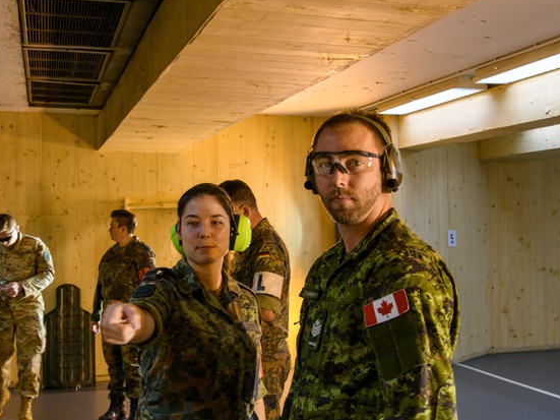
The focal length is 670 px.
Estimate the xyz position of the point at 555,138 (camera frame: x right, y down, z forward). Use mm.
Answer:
(2764, -712, 6949)

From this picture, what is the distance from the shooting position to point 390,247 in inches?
58.5

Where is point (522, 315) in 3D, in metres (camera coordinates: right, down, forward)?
(2.99, 1.31, 8.43)

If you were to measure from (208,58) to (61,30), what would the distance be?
1.49 m

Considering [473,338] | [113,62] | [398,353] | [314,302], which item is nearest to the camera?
[398,353]

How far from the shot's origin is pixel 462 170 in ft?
26.5

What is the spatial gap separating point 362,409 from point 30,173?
601 centimetres

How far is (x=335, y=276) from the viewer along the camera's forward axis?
5.30 feet

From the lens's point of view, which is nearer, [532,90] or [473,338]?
[532,90]

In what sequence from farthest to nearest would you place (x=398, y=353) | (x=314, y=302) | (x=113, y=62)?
(x=113, y=62) → (x=314, y=302) → (x=398, y=353)

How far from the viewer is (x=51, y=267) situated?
5.41m

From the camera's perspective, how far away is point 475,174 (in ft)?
27.0

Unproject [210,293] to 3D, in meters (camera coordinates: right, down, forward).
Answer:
(-0.20, 0.25, 1.96)

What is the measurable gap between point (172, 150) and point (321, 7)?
4.54 meters

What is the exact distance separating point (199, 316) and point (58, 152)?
5448 millimetres

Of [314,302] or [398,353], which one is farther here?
[314,302]

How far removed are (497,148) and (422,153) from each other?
35.0 inches

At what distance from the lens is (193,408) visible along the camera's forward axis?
1813 millimetres

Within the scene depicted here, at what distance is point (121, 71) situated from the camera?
207 inches

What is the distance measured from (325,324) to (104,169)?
19.0 feet

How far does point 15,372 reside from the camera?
21.8ft

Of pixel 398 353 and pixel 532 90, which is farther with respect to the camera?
pixel 532 90

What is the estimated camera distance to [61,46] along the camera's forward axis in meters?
4.47
